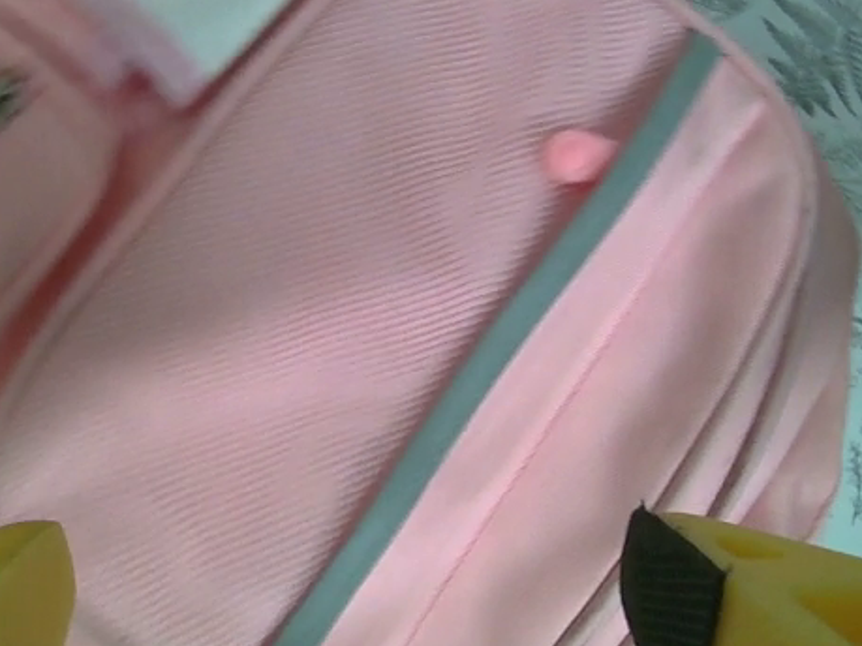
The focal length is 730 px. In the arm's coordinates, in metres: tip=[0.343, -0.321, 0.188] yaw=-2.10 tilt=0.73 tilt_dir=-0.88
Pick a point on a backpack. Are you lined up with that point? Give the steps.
Backpack: pixel (280, 211)
Spot straight below the gripper: (248, 506)
Error right in the picture ≈ 0.006 m
Error up in the picture ≈ 0.069 m
Picture right, in the arm's axes = (cos(yaw), sin(yaw)) = (cos(-2.10), sin(-2.10)) = (-0.505, -0.863)
Picture up, in the arm's axes = (-sin(yaw), cos(yaw)) = (0.863, -0.505)
Move = error right × picture right + error up × picture up = 0.006 × (-0.505, -0.863) + 0.069 × (0.863, -0.505) = (0.057, -0.040) m
Target = tip + move = (0.343, -0.321) + (0.057, -0.040) = (0.400, -0.361) m
Distance to move = √(0.057² + (-0.040)²) = 0.070 m
Lined up (within 0.02 m)? 0.070 ≥ 0.02, so no
